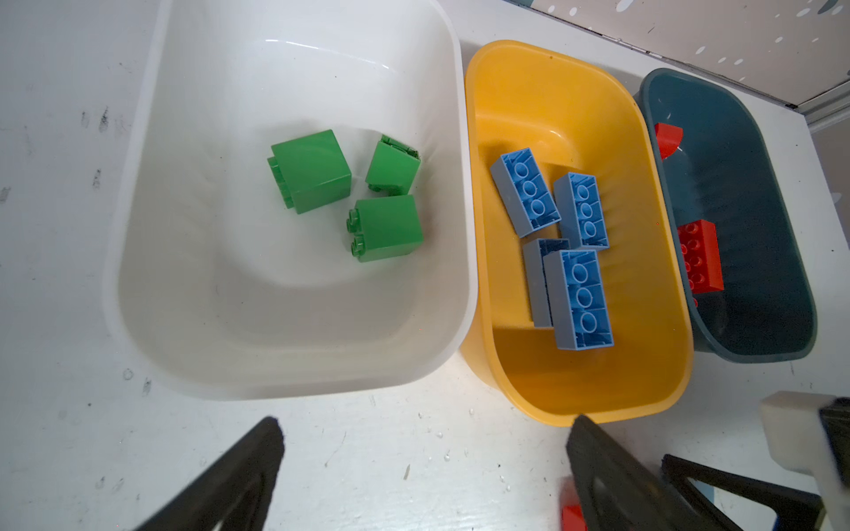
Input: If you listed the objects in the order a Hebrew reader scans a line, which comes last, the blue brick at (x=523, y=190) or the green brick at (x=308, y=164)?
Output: The green brick
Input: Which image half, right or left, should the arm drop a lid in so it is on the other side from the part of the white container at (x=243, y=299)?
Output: Right
